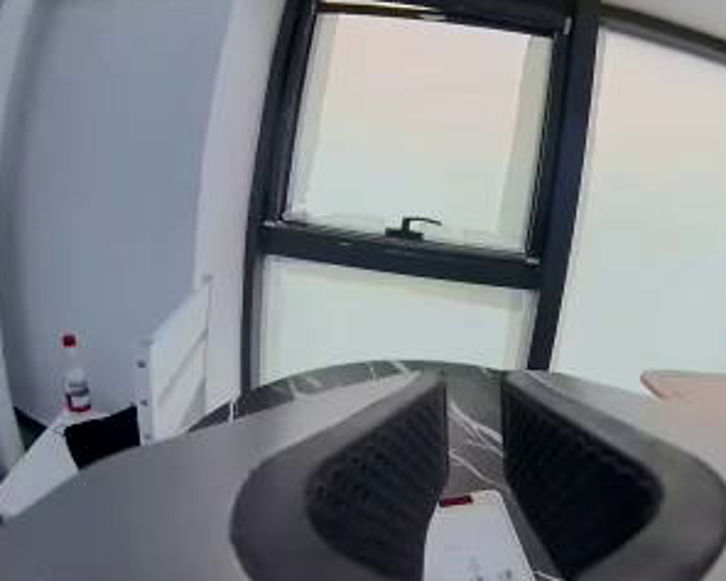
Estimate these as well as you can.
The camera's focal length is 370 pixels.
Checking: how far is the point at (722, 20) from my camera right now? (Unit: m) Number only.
0.566
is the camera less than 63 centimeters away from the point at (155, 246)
nope
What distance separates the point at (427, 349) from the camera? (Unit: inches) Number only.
48.9
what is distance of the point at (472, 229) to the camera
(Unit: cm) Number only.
112.0
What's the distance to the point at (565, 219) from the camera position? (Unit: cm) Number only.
93.7
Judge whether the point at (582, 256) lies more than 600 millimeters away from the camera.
yep
